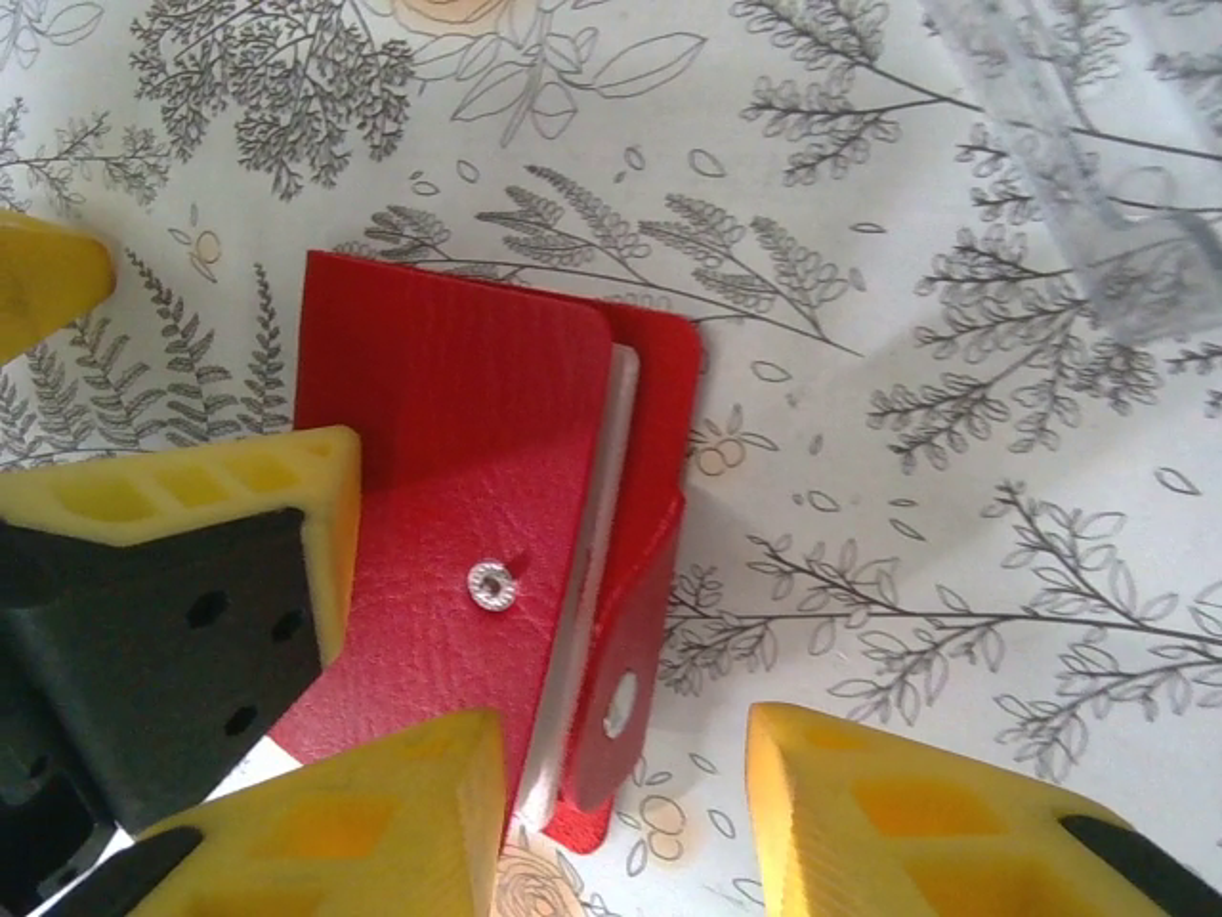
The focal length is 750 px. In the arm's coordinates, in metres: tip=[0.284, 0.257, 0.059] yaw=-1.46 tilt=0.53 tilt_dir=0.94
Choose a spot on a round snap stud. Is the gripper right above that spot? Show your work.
Round snap stud: at (493, 581)
Where the gripper would land: (723, 632)
Error right in the image ~ -0.039 m
Error up in the image ~ 0.008 m
Image right, in the arm's axes = (cos(yaw), sin(yaw)) = (cos(-1.46), sin(-1.46)) = (0.111, -0.994)
Image up, in the arm's axes = (-sin(yaw), cos(yaw)) = (0.994, 0.111)
Move = error right * image right + error up * image up = -0.039 * (0.111, -0.994) + 0.008 * (0.994, 0.111) = (0.004, 0.040) m
Target = tip + move = (0.284, 0.257) + (0.004, 0.040) = (0.288, 0.297) m
Distance to move = sqrt(0.004**2 + 0.040**2) = 0.040 m
Lined up (within 0.02 m)? 0.040 >= 0.02, so no
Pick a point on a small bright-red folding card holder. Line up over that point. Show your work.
Small bright-red folding card holder: at (449, 440)
Where the gripper would land: (723, 632)
Error right in the image ~ -0.047 m
Error up in the image ~ 0.035 m
Image right, in the arm's axes = (cos(yaw), sin(yaw)) = (cos(-1.46), sin(-1.46)) = (0.111, -0.994)
Image up, in the arm's axes = (-sin(yaw), cos(yaw)) = (0.994, 0.111)
Move = error right * image right + error up * image up = -0.047 * (0.111, -0.994) + 0.035 * (0.994, 0.111) = (0.030, 0.051) m
Target = tip + move = (0.284, 0.257) + (0.030, 0.051) = (0.314, 0.308) m
Distance to move = sqrt(0.030**2 + 0.051**2) = 0.059 m
Lined up before the move (within 0.02 m)? 0.059 >= 0.02, so no
